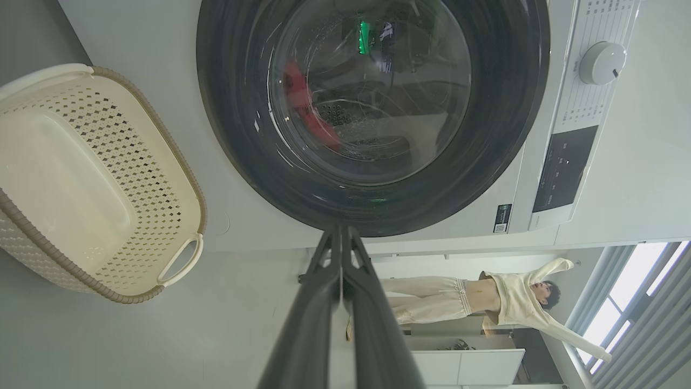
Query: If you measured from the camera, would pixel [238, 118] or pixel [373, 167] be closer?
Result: Comparing pixel [238, 118] with pixel [373, 167], the nearer to the camera is pixel [238, 118].
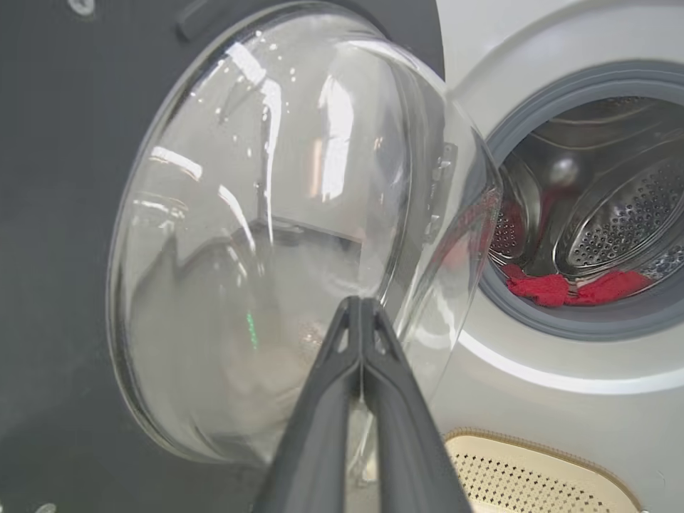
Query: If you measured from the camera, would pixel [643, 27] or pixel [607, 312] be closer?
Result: Comparing pixel [643, 27] with pixel [607, 312], the nearer to the camera is pixel [643, 27].
